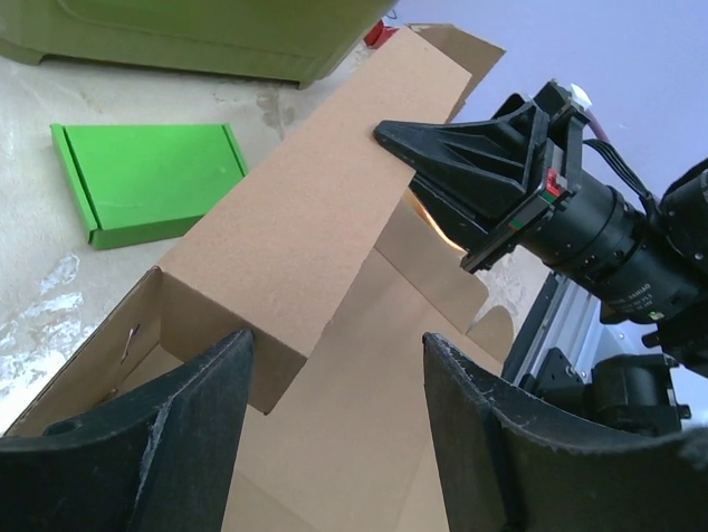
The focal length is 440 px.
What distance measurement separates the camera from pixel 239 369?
13.1 centimetres

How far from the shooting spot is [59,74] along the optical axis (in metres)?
0.334

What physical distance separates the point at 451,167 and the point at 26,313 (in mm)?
267

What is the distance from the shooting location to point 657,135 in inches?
21.84

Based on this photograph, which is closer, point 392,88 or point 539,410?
point 539,410

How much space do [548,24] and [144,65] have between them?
496 millimetres

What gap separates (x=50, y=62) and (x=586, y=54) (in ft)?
1.935

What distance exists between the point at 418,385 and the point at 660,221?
0.258 meters

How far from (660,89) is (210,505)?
0.657m

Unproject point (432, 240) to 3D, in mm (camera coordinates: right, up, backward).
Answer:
(88, 28, -488)

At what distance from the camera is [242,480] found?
0.302 meters

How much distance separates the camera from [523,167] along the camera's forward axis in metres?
0.230

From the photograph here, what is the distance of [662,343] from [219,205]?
28.6 centimetres

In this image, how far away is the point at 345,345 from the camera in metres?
0.395

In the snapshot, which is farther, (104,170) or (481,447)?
(104,170)

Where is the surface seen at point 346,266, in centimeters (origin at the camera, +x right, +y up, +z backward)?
(-0.3, 0.0, -17.4)

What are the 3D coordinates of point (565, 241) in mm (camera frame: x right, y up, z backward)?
(121, 14, -247)

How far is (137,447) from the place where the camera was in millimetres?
71

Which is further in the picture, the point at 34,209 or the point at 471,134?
the point at 34,209

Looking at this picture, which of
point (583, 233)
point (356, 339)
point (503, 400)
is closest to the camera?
point (503, 400)

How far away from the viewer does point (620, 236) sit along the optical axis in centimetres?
24.4

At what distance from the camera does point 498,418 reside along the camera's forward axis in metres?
0.077

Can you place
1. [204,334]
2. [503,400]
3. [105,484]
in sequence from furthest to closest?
1. [204,334]
2. [503,400]
3. [105,484]
